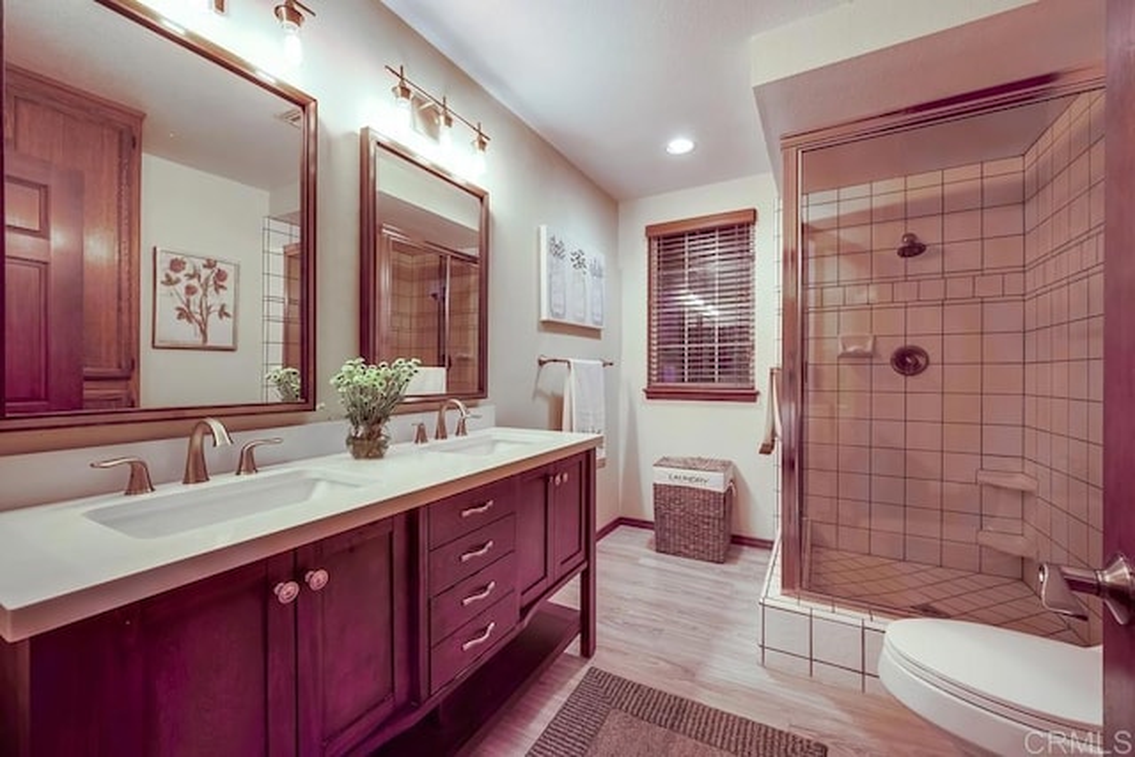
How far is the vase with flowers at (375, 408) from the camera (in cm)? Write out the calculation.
Edge pixels: (360, 357), (360, 459)
Physical span ≈ 29.8 cm
Span in pixels = 459 - 357 = 102 px
Focal length ≈ 470 px
Depth = focal length × physical span / span in pixels = 470 × 29.8 / 102 = 137.3 cm
